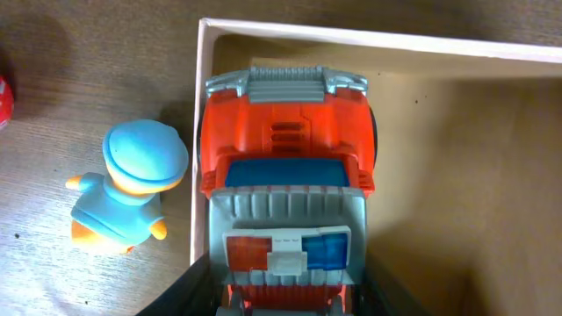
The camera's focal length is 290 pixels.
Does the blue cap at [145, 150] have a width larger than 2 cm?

Yes.

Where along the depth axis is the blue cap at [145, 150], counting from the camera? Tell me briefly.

Looks like 17.7 cm.

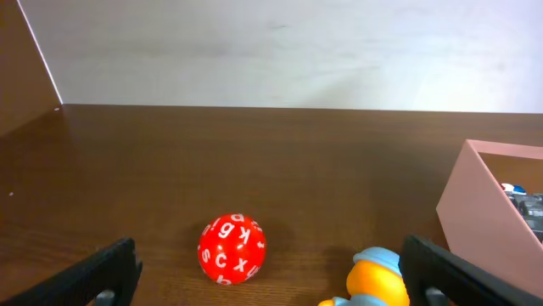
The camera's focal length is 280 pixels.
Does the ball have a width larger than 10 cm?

No.

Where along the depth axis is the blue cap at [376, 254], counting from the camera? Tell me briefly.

Looks like 23.6 cm.

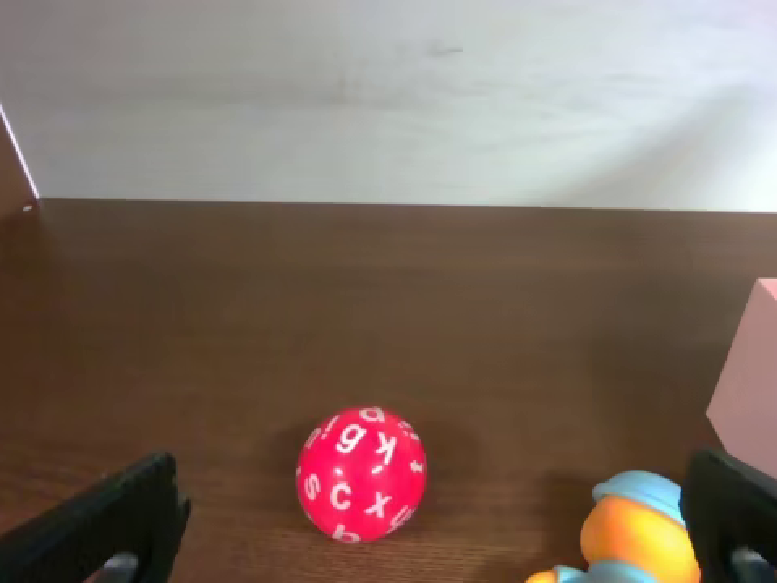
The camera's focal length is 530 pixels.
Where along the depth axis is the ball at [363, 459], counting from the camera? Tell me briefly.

Looks like 22.9 cm.

